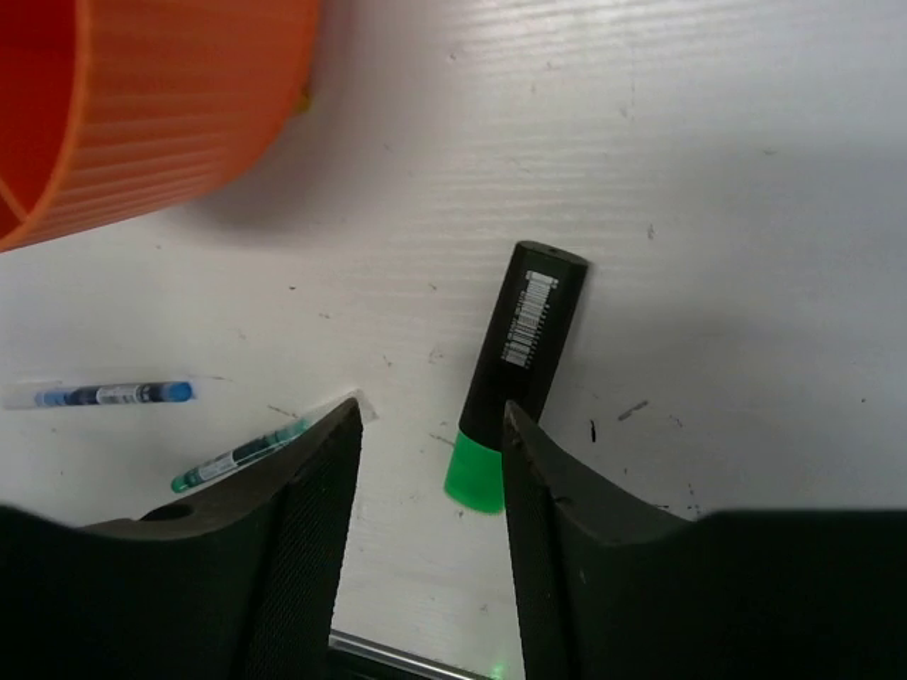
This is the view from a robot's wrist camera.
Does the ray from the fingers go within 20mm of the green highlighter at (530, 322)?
no
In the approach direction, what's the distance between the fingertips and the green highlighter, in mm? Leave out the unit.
39
